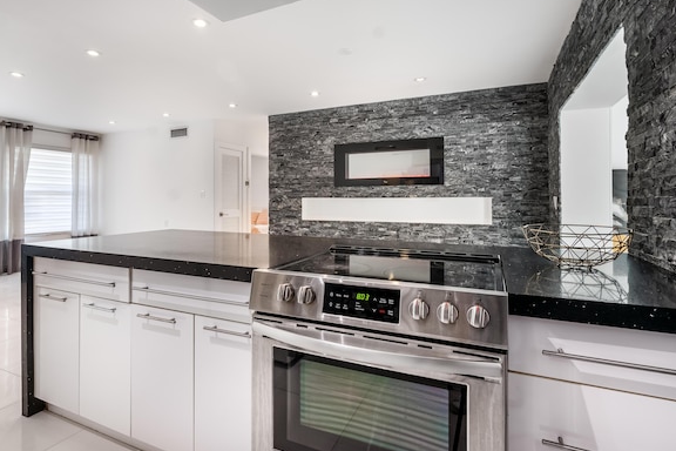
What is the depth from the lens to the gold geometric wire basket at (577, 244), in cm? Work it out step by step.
Edges: (524, 237), (631, 241)
True span parallel to the image plane ≈ 34.7 cm
Apparent span = √((631 − 524)² + (241 − 237)²) = 107 px
Focal length ≈ 360 px
Distance = focal length × true span / apparent span = 360 × 34.7 / 107 = 116.7 cm
